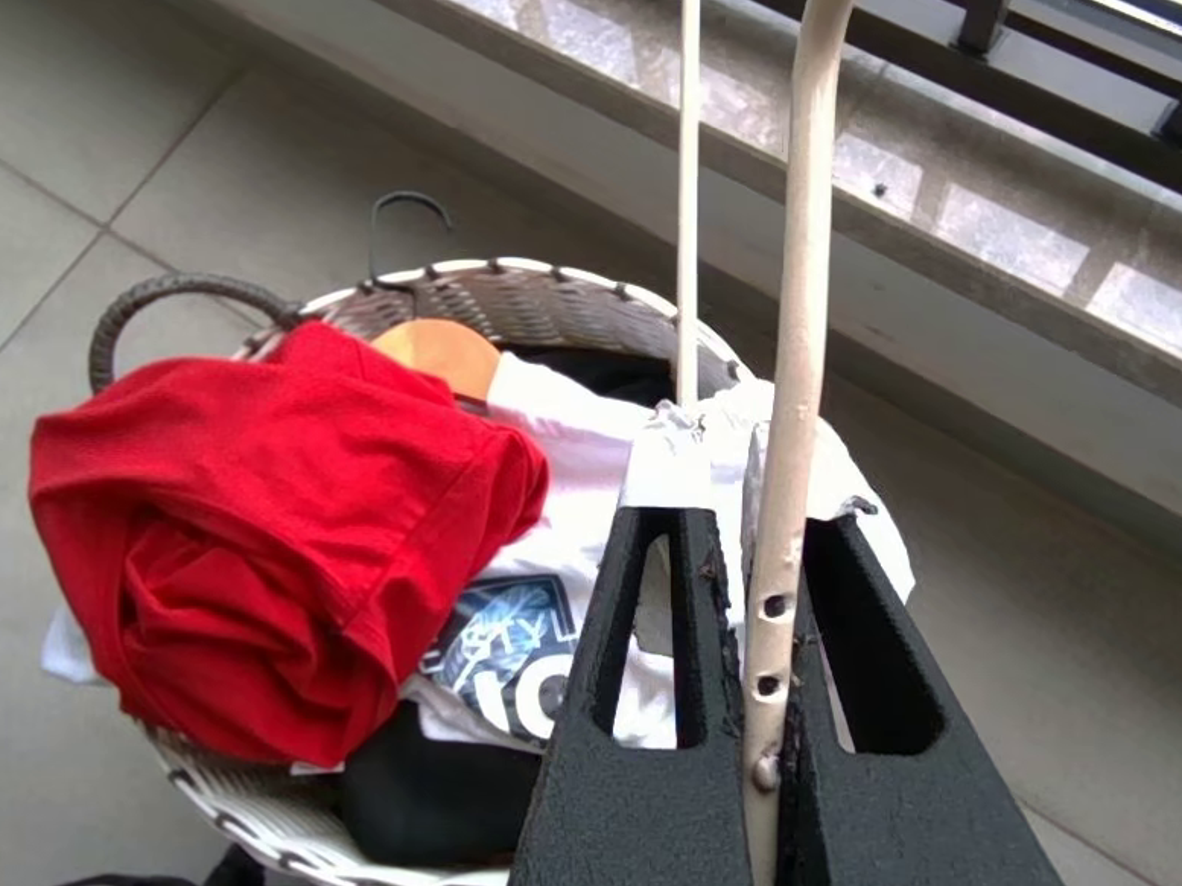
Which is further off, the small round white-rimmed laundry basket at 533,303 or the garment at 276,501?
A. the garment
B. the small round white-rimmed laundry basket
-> B.
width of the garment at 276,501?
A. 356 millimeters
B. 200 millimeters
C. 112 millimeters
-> B.
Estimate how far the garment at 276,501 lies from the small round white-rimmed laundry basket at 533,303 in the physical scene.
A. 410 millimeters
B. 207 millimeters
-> B.
